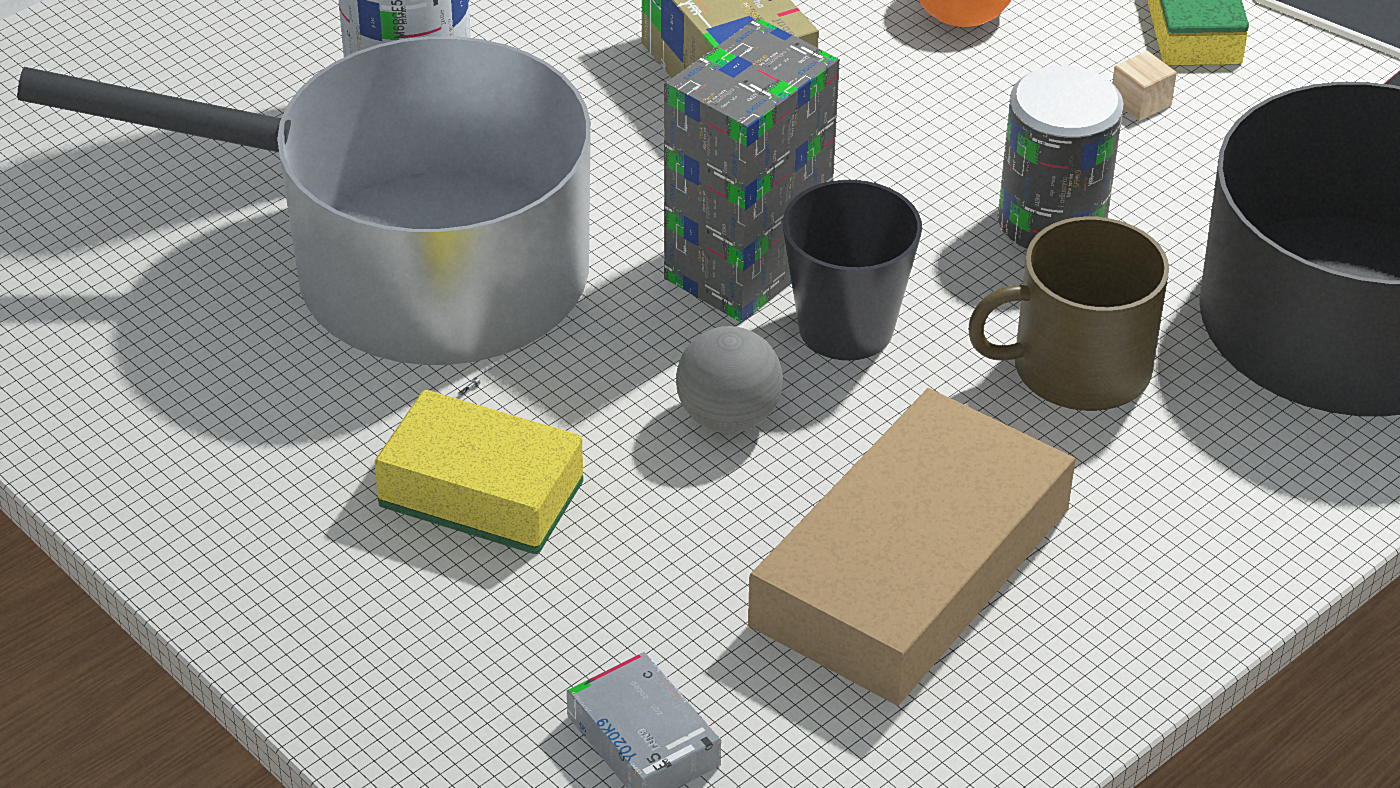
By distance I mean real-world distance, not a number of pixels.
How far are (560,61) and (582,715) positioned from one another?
0.628 metres

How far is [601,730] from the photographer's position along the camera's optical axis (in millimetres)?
1626

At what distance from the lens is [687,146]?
184.1 centimetres

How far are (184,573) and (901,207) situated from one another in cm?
50.7

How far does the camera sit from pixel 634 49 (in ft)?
6.944

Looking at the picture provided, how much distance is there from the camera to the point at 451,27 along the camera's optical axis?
1963mm

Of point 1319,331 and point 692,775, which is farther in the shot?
point 1319,331

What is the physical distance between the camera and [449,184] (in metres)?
1.998

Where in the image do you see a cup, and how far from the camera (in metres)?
(850,237), 1.894 metres

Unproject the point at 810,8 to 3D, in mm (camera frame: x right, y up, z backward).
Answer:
(82, 285, -2155)

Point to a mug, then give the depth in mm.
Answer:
[1078, 336], 1807 mm

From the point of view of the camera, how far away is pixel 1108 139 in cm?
189.5

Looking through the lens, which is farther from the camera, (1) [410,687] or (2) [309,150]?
(2) [309,150]

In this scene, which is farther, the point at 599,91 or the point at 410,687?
the point at 599,91

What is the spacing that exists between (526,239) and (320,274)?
14.0cm

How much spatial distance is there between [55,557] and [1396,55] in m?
1.020

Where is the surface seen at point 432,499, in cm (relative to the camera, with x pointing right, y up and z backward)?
(-16.1, -6.4, -175.6)

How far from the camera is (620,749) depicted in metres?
1.616

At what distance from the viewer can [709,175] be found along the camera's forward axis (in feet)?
6.044
